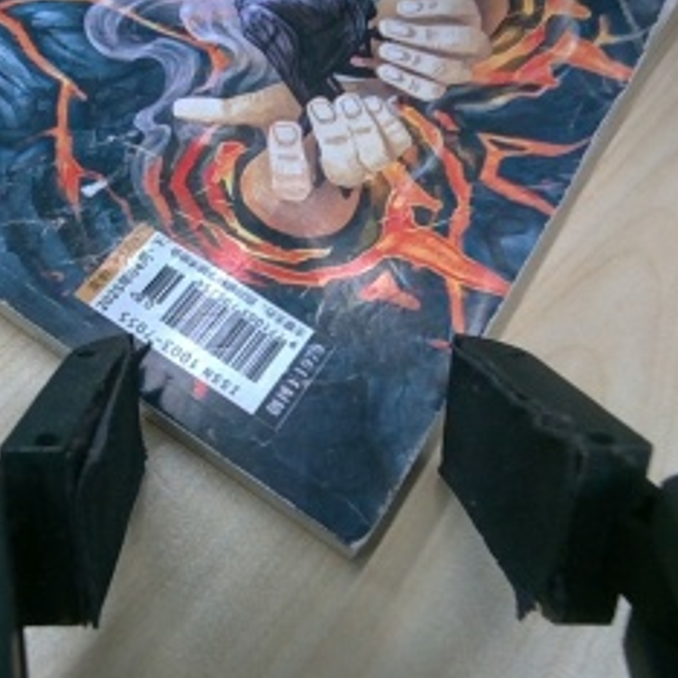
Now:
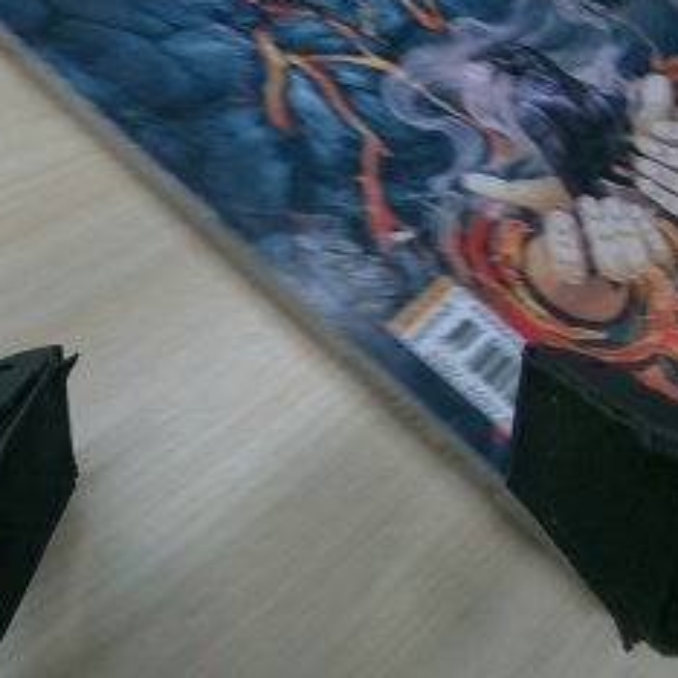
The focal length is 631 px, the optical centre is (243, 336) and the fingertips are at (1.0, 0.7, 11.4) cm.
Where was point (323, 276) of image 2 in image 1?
[2, 253]
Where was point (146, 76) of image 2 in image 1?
out of view
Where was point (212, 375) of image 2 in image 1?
out of view
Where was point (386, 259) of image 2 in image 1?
[75, 218]
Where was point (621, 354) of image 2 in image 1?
[348, 269]
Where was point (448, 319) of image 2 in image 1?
[144, 271]
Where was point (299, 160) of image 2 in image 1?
out of view
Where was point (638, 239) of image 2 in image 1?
[376, 134]
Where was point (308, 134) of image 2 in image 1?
out of view
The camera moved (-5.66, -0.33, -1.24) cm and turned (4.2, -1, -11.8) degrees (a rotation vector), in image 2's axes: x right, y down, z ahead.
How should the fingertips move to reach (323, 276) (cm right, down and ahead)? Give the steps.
Match in image 1: (2, 253)
Lens distortion: small
With the camera's turn undone = (2, 253) rotated by (-4.2, 1, 11.8) degrees = (34, 254)
Parallax in x = 34 - 323 = -289 px
Pixels from centre = 34 - 243 = -209 px
Depth = (focal length × move right - pixels from centre × move ahead) / parallax = (631 × (-5.66) - (-209) × (-1.24)) / (-289) = (-3571.46 - 259.16) / (-289) = -3830.62 / (-289) = 13.3 cm
Right of the camera = (x - centre x) × depth / focal length = (323 - 243) × 13.3 / 631 = 1.7 cm
Down from the camera = (y - centre y) × depth / focal length = (276 - 336) × 13.3 / 631 = -1.3 cm
From the fingertips = (right, down, depth) - fingertips = (1.7, -1.3, 13.3) - (1.0, 0.7, 11.4) = (0.7, -2.0, 1.9) cm
Between the fingers? no
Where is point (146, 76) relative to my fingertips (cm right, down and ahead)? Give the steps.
Match in image 1: out of view, so can't triangulate
Depth ≈ 15.6 cm
Right of the camera = (x - centre x) × depth / focal length = (146 - 243) × 15.6 / 631 = -2.4 cm
Down from the camera = (y - centre y) × depth / focal length = (76 - 336) × 15.6 / 631 = -6.4 cm
From the fingertips = (right, down, depth) - fingertips = (-2.4, -6.4, 15.6) - (1.0, 0.7, 11.4) = (-3.4, -7.1, 4.2) cm
Between the fingers? no
